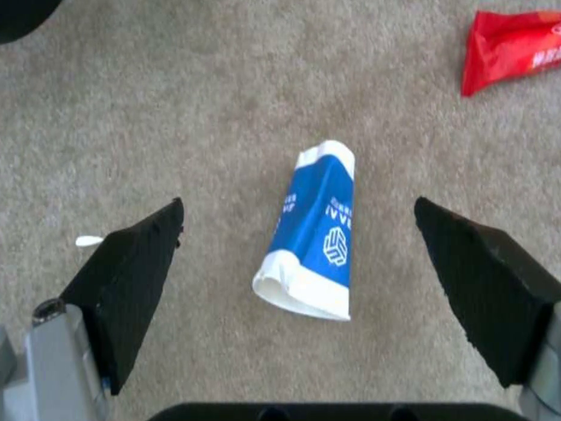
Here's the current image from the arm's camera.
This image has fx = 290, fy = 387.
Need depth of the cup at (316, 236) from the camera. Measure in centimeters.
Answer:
26.9 cm
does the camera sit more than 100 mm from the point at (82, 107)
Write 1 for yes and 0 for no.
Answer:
1
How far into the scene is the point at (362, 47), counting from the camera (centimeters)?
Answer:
37.8 cm
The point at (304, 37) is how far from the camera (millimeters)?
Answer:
373 mm
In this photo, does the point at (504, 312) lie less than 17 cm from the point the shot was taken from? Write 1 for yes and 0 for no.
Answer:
1
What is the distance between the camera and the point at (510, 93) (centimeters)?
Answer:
36.8 cm
